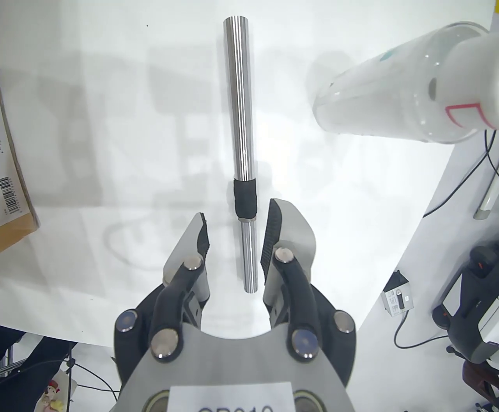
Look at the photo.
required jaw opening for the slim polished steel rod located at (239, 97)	1.7 cm
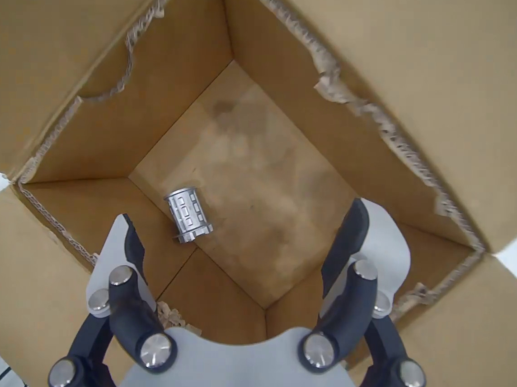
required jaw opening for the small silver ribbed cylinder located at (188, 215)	3.9 cm
